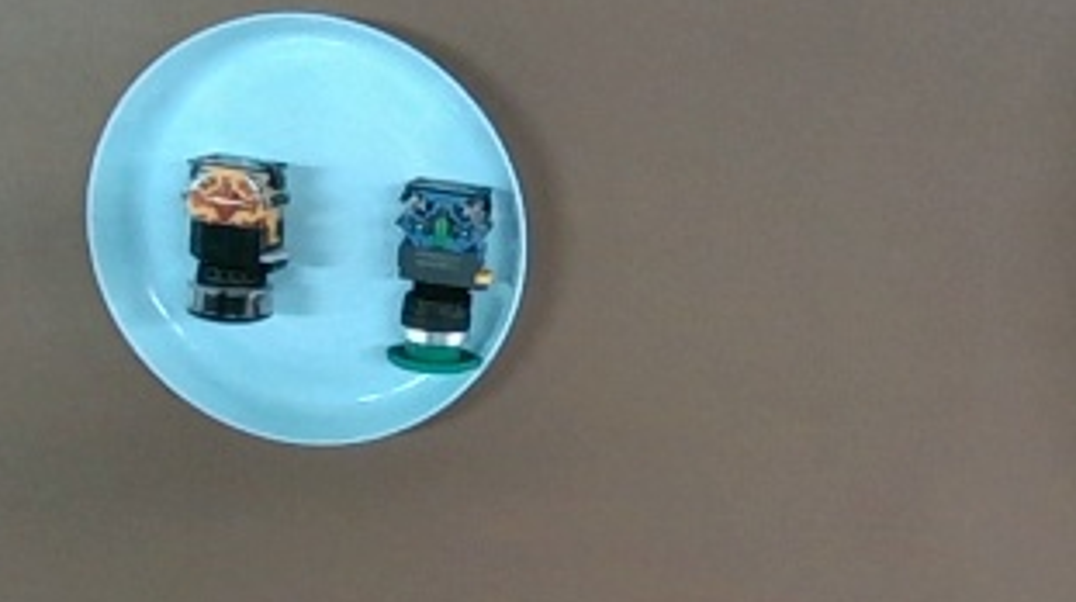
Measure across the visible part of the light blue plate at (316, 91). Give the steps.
Actual size: about 18.3 cm
Edges: (307, 15), (307, 444)
Size in the image = 444 - 15 = 429 px
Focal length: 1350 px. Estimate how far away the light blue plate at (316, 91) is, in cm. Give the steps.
Distance = focal length * actual size / size in the image = 1350 * 18.3 / 429 = 57.6 cm
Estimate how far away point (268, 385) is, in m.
0.591
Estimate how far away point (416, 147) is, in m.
0.566
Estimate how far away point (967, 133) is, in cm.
56.4
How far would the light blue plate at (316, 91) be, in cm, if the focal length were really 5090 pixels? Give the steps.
Distance = focal length * actual size / size in the image = 5090 * 18.3 / 429 = 217.1 cm
